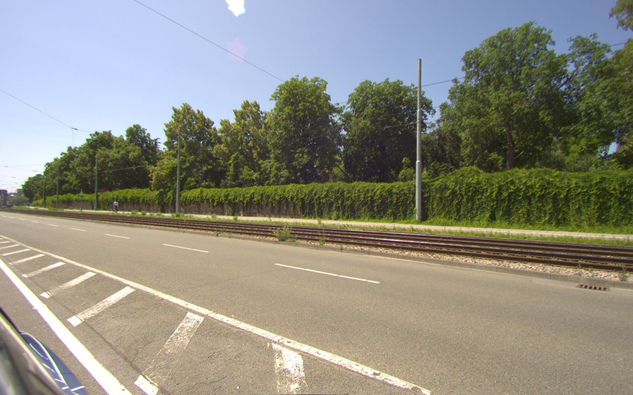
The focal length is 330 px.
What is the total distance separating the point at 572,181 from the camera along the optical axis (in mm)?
16329

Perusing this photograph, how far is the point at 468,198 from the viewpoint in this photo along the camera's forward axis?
19.4m

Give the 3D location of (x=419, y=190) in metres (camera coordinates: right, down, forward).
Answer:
(6.92, -0.39, 21.10)

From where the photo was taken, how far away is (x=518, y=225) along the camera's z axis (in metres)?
17.7

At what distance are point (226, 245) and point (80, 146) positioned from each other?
85.0 m

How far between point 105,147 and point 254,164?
47800 millimetres

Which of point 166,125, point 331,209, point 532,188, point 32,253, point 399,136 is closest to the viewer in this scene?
point 32,253

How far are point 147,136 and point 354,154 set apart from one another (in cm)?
5816

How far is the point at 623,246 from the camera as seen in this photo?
11.3 metres

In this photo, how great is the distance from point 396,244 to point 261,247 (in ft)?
16.8

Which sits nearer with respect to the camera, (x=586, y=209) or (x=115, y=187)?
(x=586, y=209)

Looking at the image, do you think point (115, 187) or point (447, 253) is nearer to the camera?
point (447, 253)

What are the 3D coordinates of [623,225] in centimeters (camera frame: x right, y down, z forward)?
(1424, 131, 1504)

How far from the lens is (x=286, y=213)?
97.4 ft

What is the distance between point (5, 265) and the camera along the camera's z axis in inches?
310

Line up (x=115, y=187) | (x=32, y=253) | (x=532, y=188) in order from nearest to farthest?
(x=32, y=253)
(x=532, y=188)
(x=115, y=187)

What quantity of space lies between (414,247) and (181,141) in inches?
1698

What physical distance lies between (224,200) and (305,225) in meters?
16.7

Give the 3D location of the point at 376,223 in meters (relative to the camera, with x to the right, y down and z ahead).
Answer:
(4.52, 1.79, 22.75)

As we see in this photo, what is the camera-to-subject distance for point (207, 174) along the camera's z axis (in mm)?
44572

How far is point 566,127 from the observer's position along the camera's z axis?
68.8 ft

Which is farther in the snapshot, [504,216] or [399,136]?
[399,136]

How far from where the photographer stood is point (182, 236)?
15643 mm
